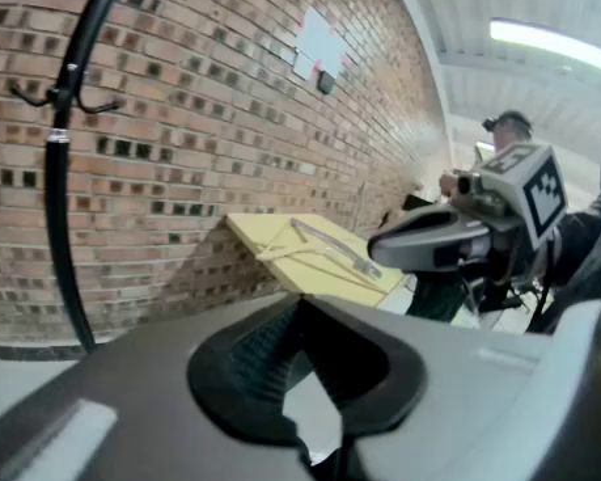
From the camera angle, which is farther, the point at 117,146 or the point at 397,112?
the point at 397,112

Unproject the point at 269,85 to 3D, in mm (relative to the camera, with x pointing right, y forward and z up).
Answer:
(-122, 605, 587)

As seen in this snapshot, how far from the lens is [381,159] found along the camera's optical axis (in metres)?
1.617

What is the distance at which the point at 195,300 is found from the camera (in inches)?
36.27

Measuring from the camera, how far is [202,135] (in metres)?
0.555

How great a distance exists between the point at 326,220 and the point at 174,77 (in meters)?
0.973

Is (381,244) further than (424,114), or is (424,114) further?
(424,114)

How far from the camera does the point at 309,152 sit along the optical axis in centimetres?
94.9

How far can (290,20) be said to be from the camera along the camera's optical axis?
0.477 meters

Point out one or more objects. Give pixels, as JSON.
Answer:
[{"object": "hanger", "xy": [334, 247]}]

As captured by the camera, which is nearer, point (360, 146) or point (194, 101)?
point (194, 101)

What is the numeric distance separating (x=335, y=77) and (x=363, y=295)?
1.016 m

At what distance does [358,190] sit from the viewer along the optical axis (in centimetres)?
156.2

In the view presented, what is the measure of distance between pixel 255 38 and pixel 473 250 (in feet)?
2.747

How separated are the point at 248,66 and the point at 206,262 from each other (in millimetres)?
822

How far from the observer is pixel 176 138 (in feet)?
1.650

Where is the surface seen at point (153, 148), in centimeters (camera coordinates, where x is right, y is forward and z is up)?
(-45.1, 47.3, 26.1)

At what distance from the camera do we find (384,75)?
1.060m
